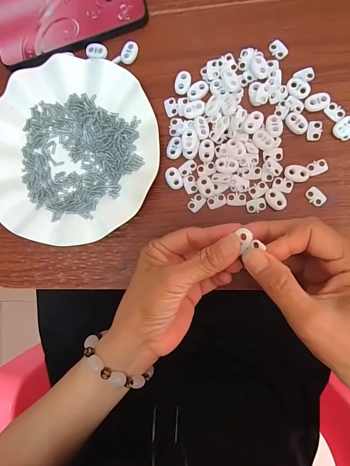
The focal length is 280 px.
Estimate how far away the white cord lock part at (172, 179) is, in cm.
28.9
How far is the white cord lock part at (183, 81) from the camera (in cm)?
29.0
